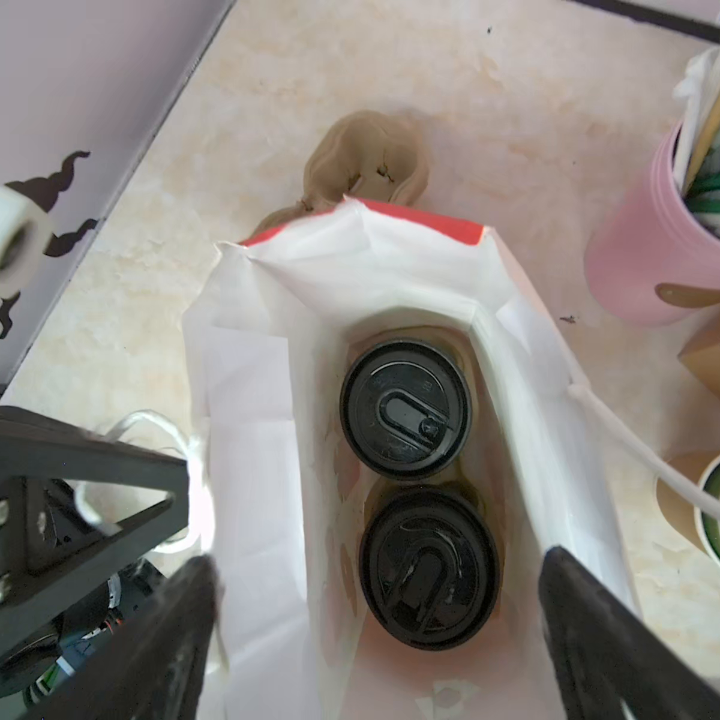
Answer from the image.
Input: Test item: indicate whether the black plastic lid at (x=431, y=581) is located left or right of the gripper.
Output: right
Input: Quick one: in the hand's frame, is the black plastic lid at (x=431, y=581) up or down from the tool line, and how far? Report lengths in m. Just the number. Positive means down.
Output: +0.141
Input: In the direction the gripper is pointing, how far off is the black plastic lid at (x=431, y=581)? Report lengths in m. Just the number.
Output: 0.093
